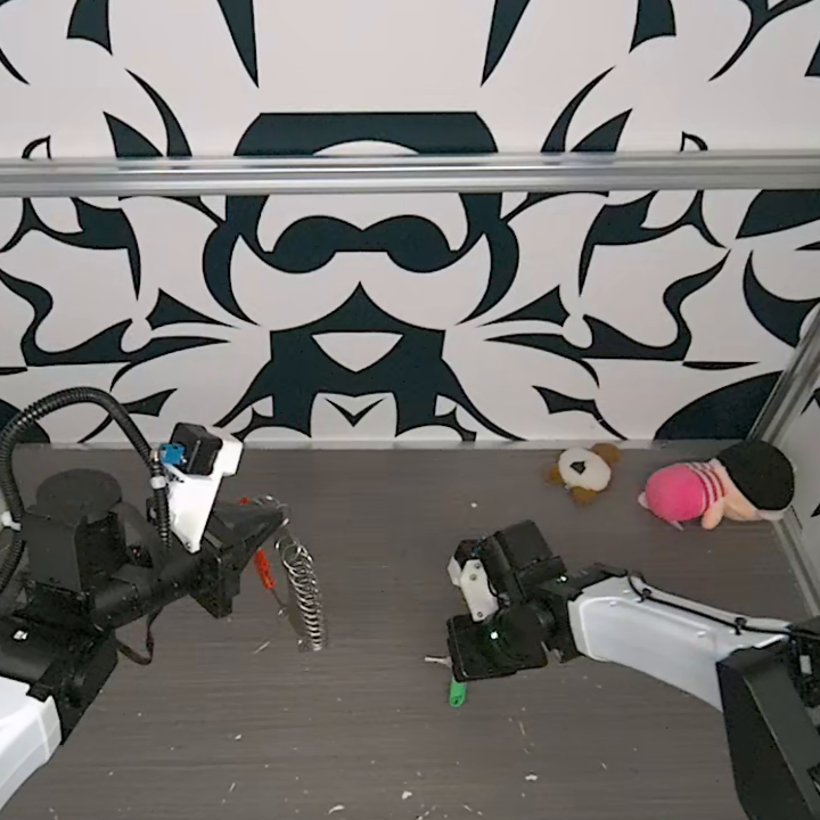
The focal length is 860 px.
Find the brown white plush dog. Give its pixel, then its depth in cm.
(583, 474), 118.3 cm
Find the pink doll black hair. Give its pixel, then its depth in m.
(749, 480), 1.120 m
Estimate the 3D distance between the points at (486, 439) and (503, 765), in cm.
52.6
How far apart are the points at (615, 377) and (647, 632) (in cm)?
66.8
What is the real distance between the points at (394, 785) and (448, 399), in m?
0.566
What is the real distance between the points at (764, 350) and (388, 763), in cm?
76.0
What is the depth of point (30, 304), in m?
1.107
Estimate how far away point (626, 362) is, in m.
1.180
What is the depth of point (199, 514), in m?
0.655
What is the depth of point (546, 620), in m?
0.736
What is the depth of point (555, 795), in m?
0.920
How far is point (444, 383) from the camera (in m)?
1.221
